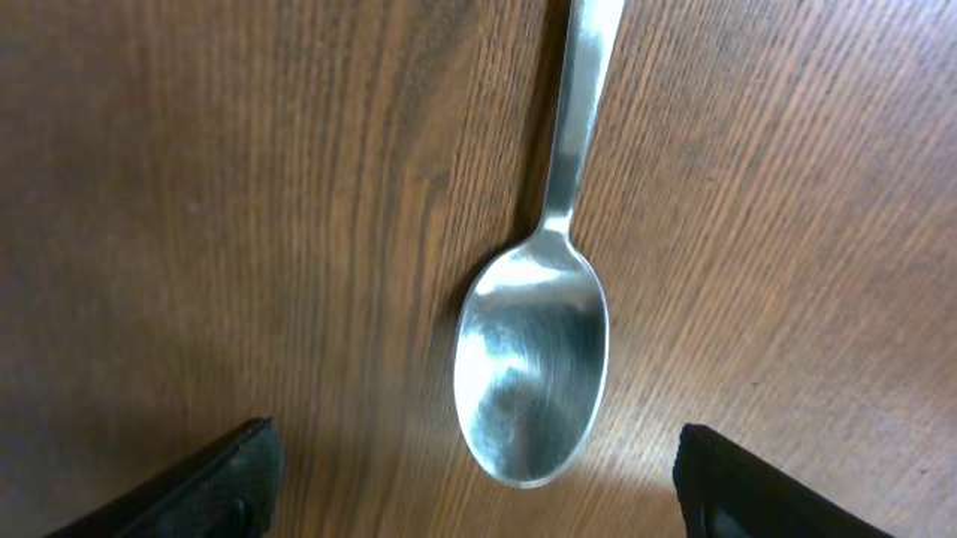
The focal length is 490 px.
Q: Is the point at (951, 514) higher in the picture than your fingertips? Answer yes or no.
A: no
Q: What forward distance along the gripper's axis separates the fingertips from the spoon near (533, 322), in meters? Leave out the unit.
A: 0.044
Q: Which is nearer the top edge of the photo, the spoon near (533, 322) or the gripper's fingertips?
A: the spoon near (533, 322)
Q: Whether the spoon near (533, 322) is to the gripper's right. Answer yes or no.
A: yes
